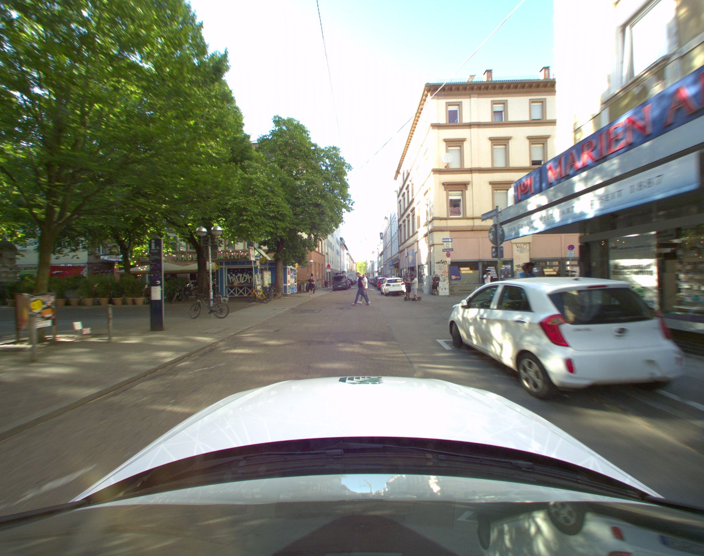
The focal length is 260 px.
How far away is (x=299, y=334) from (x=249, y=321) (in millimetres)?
3711

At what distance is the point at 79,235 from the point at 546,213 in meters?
30.1

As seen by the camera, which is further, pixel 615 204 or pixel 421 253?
pixel 421 253

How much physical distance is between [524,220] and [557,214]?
3.67 ft

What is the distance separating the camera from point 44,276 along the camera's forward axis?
6.91 meters

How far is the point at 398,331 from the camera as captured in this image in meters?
7.26

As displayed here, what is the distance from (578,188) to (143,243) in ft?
92.0

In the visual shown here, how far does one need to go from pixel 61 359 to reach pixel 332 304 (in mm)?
11025

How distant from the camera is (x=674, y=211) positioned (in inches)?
268

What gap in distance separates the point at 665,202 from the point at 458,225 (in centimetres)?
1482

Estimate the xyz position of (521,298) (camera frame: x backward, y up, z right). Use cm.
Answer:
(-370, -31, 232)

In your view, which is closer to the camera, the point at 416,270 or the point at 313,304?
the point at 313,304

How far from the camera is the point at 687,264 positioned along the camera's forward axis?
5.13 metres

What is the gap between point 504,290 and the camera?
4238 millimetres

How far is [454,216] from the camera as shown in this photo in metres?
20.7

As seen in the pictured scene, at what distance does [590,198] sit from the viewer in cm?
472

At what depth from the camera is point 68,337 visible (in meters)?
7.32

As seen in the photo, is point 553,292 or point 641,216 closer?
point 553,292

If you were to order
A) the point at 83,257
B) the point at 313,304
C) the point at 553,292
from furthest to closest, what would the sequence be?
the point at 83,257 → the point at 313,304 → the point at 553,292

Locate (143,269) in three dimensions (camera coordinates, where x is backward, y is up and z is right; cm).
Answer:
(-2690, 69, -2179)

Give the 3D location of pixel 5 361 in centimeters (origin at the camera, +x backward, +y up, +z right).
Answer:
(-506, -161, -674)

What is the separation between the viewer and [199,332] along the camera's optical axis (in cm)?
783

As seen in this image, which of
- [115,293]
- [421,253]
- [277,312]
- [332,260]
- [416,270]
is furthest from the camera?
[332,260]
